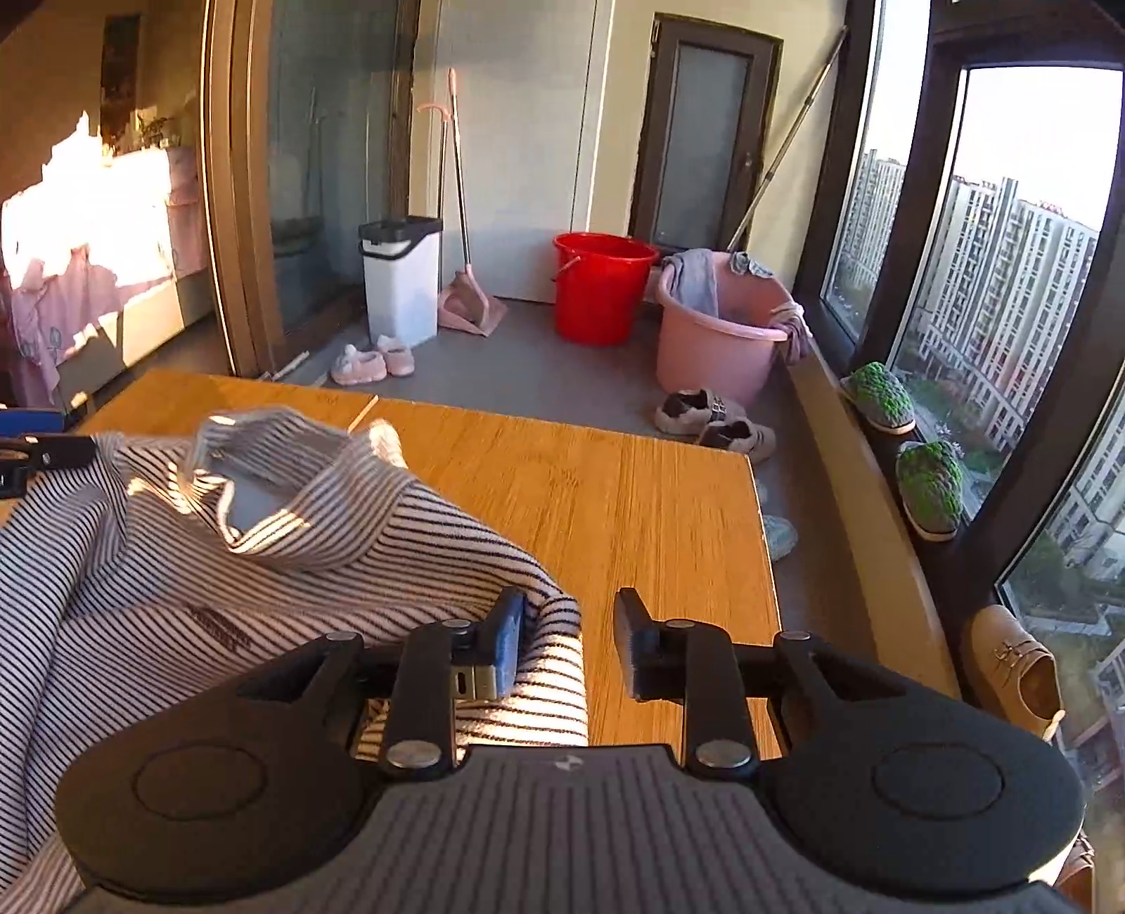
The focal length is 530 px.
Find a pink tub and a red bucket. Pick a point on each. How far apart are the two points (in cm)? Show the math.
Pink tub: at (728, 356), depth ≈ 127.8 cm
Red bucket: at (603, 271), depth ≈ 145.9 cm
Gap across the image ≈ 42.8 cm
Depth gap = 145.9 − 127.8 = 18.1 cm
Distance = √(gap across the image² + depth gap²) = √(42.8² + 18.1²) = 46.5 cm
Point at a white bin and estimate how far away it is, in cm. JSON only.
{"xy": [400, 249], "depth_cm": 129.1}
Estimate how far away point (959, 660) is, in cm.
53.9
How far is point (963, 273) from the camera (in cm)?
76.4
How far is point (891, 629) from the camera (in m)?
0.713
